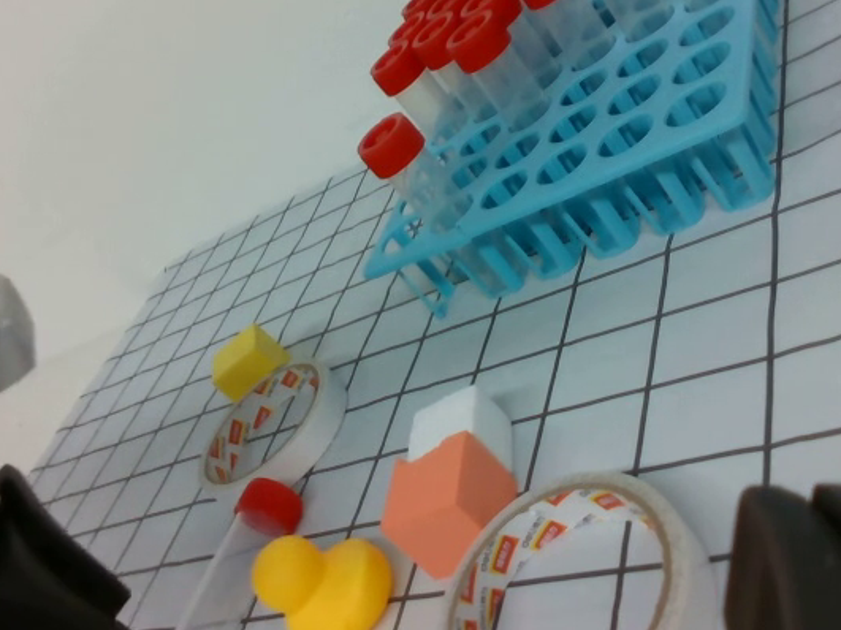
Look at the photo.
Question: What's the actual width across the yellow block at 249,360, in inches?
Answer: About 1.8 inches.

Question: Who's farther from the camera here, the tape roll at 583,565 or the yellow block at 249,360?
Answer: Farther: the yellow block

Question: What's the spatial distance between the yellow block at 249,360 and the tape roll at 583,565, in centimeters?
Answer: Around 28.6 centimeters.

